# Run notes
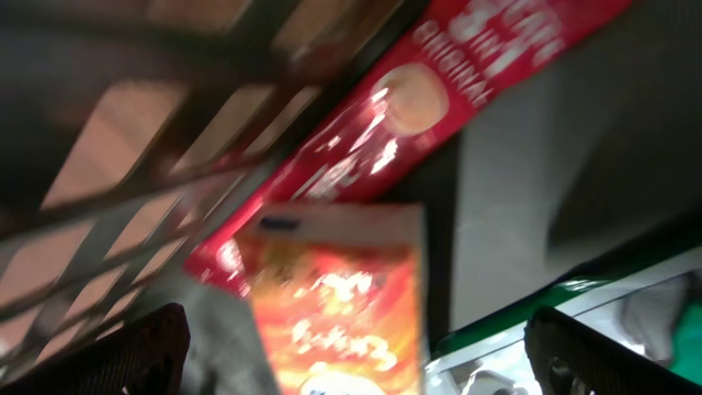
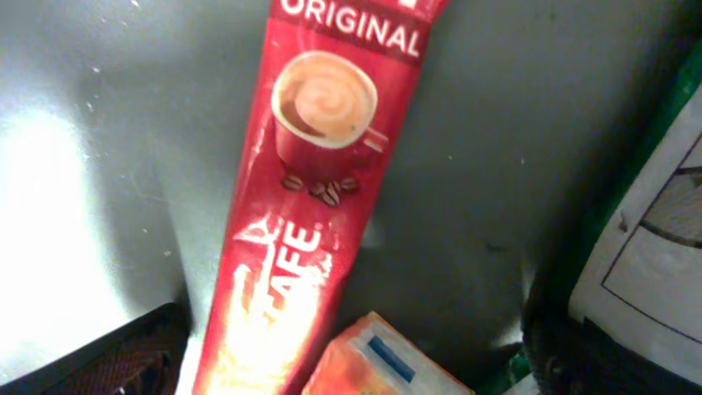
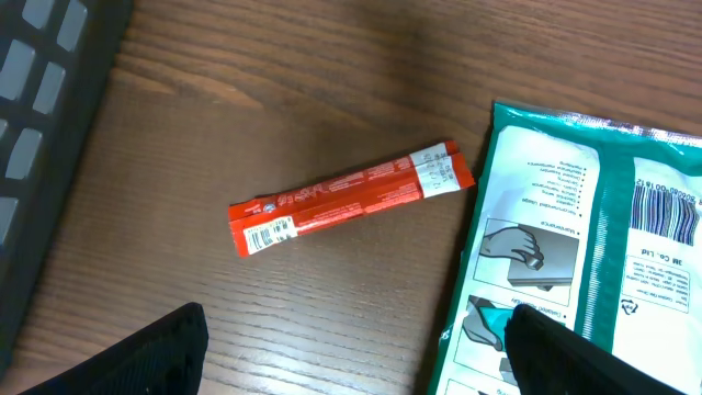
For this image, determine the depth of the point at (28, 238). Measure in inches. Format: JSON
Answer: {"value_in": 7.9}
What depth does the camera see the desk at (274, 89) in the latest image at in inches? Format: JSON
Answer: {"value_in": 9.6}
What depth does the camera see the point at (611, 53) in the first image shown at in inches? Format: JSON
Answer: {"value_in": 3.4}
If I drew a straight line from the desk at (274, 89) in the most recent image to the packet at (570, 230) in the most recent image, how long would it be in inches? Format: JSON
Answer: {"value_in": 8.0}
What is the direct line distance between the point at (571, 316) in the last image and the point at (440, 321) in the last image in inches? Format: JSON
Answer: {"value_in": 3.0}
